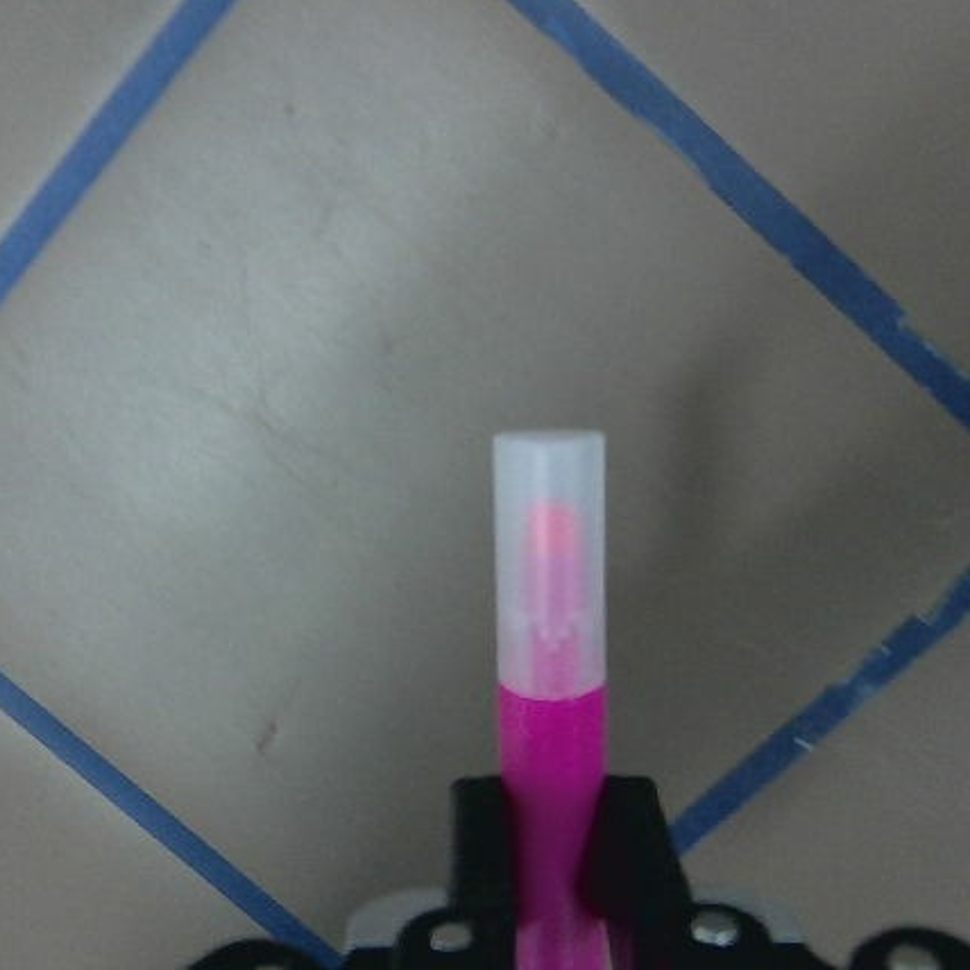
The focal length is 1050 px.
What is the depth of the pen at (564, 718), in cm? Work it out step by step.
Real span ≈ 1.6 cm
Endpoints: (499, 719), (603, 718)
Span in the image = √((603 - 499)² + (719 - 718)²) = 104 px
Depth = focal length · real span / span in the image = 1050 · 1.6 / 104 = 16.2 cm
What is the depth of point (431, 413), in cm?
27.0
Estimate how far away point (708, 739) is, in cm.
28.2
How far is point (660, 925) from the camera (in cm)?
11.7
